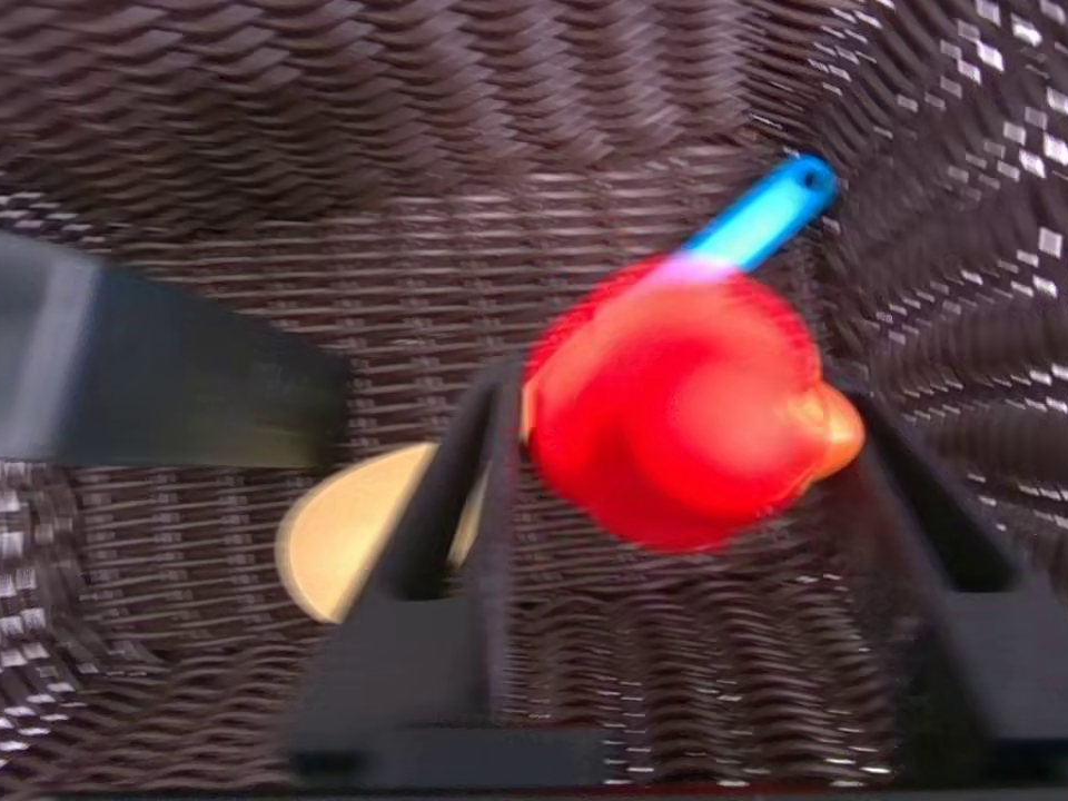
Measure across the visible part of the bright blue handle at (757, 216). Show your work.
Actual size ≈ 1.7 cm
Opposite edges: (741, 196), (781, 245)
Apparent size = √((781 − 741)² + (245 − 196)²) = 63 px
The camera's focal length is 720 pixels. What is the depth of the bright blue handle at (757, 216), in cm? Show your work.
Distance from the camera = focal length × actual size / apparent size = 720 × 1.7 / 63 = 19.4 cm
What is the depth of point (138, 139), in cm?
17.5
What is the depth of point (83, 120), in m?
0.17
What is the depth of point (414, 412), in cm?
20.8
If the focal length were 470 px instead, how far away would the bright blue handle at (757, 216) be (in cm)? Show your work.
Distance from the camera = focal length × actual size / apparent size = 470 × 1.7 / 63 = 12.7 cm
